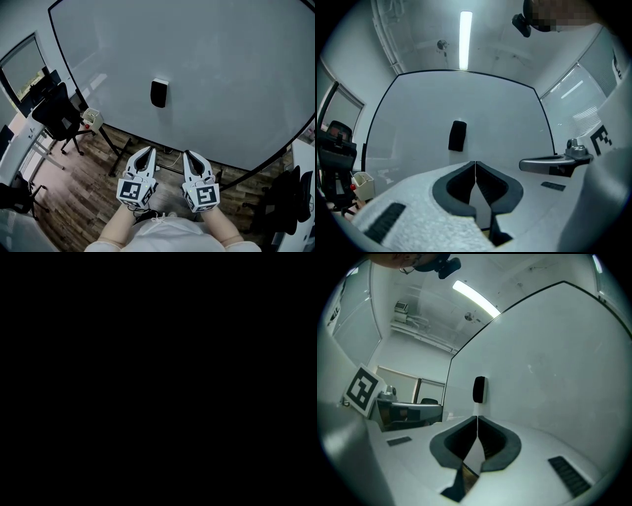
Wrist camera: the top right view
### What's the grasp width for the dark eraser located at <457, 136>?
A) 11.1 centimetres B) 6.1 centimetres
B

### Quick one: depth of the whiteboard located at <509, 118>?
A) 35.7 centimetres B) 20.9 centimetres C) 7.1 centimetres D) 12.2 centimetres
A

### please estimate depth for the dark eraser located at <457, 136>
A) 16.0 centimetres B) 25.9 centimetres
B

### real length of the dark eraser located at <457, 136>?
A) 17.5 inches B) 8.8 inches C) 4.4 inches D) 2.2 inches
C

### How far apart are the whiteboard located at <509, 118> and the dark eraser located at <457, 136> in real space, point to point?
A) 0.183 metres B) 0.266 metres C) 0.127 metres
B

